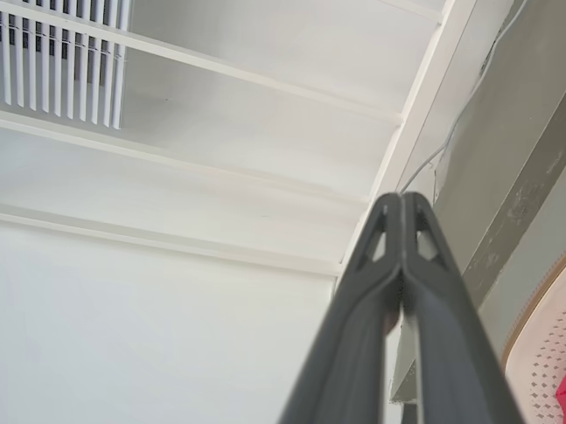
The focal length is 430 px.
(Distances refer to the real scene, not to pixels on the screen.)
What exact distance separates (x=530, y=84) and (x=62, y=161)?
917mm

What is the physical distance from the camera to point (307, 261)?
96.4 cm

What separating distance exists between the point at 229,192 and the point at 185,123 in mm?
191

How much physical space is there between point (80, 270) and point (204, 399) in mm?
348

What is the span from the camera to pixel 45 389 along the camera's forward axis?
0.904m

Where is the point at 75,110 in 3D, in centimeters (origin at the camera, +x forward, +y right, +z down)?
(86.0, -36.7, -18.7)

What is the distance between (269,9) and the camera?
88.8cm

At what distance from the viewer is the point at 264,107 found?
1000 mm

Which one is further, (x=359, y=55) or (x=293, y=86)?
(x=359, y=55)

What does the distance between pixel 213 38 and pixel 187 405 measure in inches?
29.26

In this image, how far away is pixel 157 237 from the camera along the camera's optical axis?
94.1 centimetres

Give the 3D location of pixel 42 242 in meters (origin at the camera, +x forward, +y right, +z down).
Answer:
(0.948, -0.450, 0.054)

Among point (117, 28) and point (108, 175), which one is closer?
point (117, 28)

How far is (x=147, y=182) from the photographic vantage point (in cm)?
98.4

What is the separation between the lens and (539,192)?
2.147ft

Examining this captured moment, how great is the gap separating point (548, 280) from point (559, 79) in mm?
341

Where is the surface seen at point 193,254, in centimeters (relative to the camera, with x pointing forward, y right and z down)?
(97.1, -17.7, 8.6)

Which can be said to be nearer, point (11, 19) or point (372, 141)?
point (11, 19)

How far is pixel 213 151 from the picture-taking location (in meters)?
1.063

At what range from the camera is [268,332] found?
97.3cm

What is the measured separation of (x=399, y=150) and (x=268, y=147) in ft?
1.231
